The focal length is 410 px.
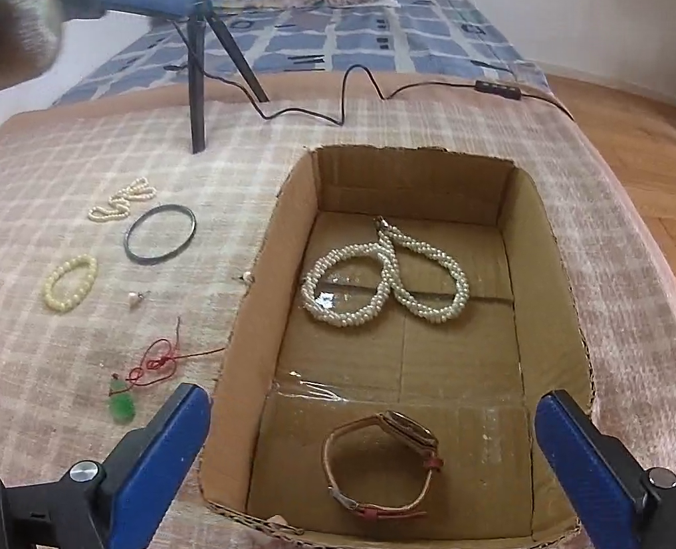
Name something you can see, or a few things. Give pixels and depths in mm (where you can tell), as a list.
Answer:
- wristwatch [383, 462]: 202 mm
- cardboard box [545, 238]: 237 mm
- pearl rope necklace [385, 282]

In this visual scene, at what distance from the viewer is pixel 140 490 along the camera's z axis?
0.226ft

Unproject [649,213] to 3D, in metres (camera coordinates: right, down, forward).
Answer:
(0.818, -0.161, 0.844)

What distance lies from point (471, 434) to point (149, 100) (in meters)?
0.610

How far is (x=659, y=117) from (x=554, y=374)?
1.833 m

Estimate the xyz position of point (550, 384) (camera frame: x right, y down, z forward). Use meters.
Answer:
(0.117, 0.062, 0.200)

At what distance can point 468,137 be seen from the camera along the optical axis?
1.416 feet

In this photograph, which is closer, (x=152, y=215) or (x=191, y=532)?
(x=191, y=532)

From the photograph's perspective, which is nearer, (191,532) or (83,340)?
(191,532)

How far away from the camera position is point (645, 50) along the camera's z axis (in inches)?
49.41

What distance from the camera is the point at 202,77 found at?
1.359ft

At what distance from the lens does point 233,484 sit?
17.7 cm

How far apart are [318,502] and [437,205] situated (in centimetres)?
23.5

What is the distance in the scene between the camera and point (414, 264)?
0.292 meters

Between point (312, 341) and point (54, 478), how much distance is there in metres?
0.205

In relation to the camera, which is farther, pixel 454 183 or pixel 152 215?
pixel 152 215

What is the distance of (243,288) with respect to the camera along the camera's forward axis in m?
0.294

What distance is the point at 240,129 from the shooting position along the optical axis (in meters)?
0.457
